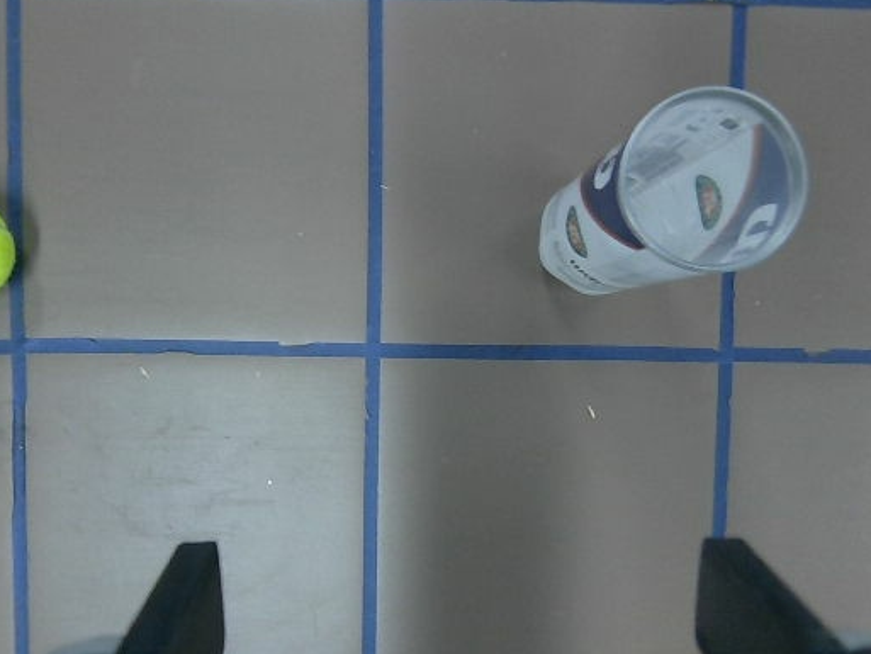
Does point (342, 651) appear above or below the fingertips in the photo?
Below.
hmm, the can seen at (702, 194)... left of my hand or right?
Right.
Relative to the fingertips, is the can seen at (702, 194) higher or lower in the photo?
Higher.
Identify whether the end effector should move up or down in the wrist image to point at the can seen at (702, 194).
Up.
